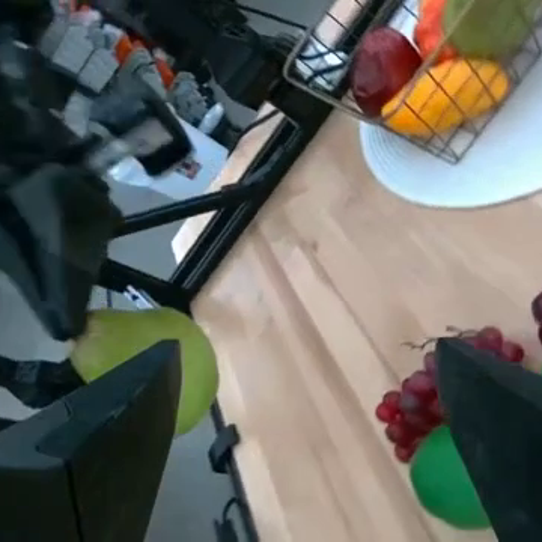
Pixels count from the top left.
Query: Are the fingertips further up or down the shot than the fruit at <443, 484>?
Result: The fingertips are further up in the shot.
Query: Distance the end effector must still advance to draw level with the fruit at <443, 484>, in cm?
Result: Ignoring sideways offset, the fruit at <443, 484> is ahead of the fingertips along the gripper's axis by 15.4 cm.
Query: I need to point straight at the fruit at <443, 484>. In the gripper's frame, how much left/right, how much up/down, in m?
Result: To center the fruit at <443, 484> on the tool axis, the gripper moves 0.110 m right and 0.186 m down.
